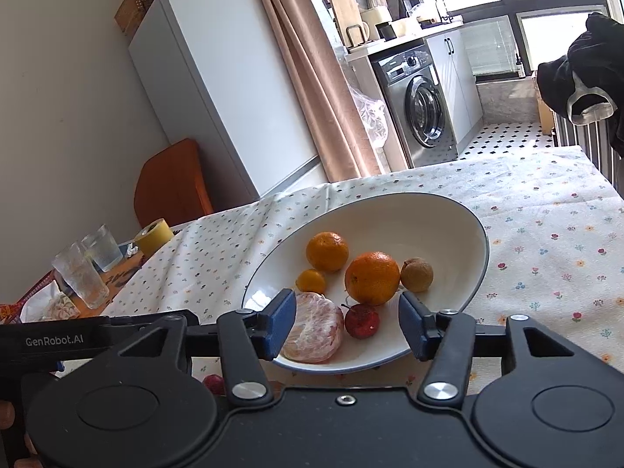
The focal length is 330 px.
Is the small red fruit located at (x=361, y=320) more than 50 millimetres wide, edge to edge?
Nope.
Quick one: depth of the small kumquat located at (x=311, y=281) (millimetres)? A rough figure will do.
283 millimetres.
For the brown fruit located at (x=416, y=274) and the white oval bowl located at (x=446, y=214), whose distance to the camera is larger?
The white oval bowl.
